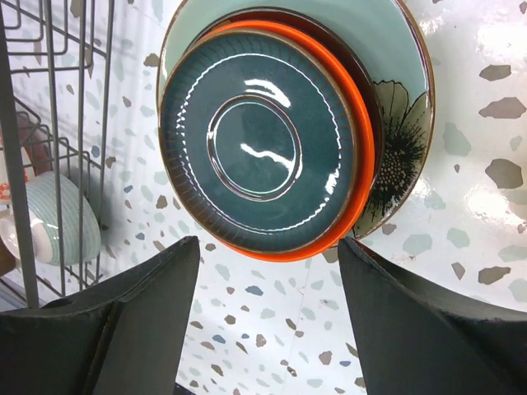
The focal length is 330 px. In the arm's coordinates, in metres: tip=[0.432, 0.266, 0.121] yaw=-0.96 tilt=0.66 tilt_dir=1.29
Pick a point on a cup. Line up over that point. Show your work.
Cup: pixel (41, 188)
Going straight down, the gripper lands at: (309, 199)
Offset right in the image: about -0.286 m
Offset up in the image: about -0.038 m (measured in the arm's xy plane; from this camera angle, the point appears above the landing spot)
Image right, in the arm's axes = (cos(yaw), sin(yaw)) = (cos(-0.96), sin(-0.96)) = (0.574, -0.819)
Image up, in the arm's axes = (-sin(yaw), cos(yaw)) = (0.819, 0.574)
Move = offset right * image right + offset up * image up = -0.286 * (0.574, -0.819) + (-0.038) * (0.819, 0.574) = (-0.195, 0.212) m
Target = tip + move = (0.432, 0.266) + (-0.195, 0.212) = (0.237, 0.478) m
Distance to move = sqrt((-0.195)^2 + 0.212^2) = 0.288 m
Lined up already (within 0.02 m)? 0.288 >= 0.02, so no
